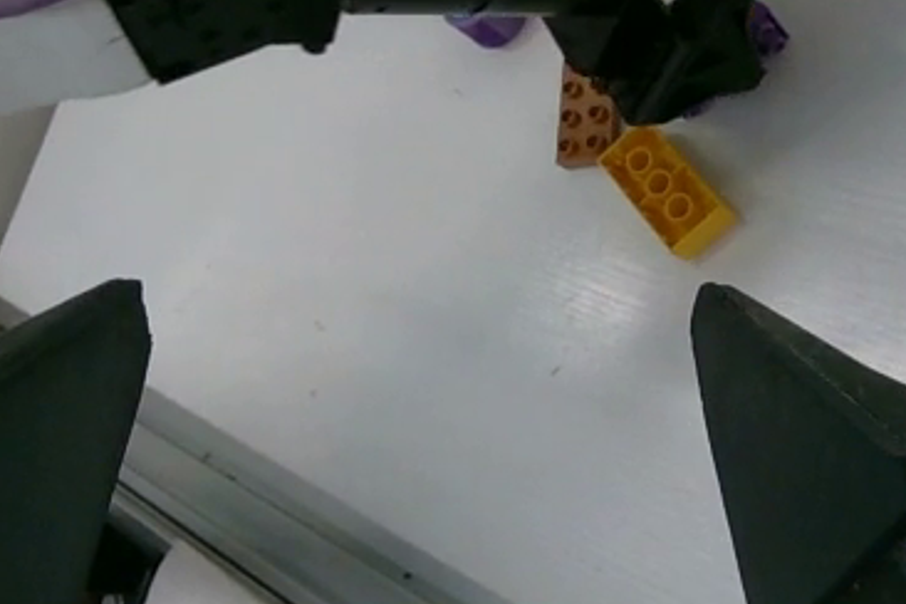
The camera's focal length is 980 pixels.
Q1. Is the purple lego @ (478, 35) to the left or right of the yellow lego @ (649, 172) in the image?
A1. Left

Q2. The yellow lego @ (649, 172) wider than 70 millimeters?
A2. No

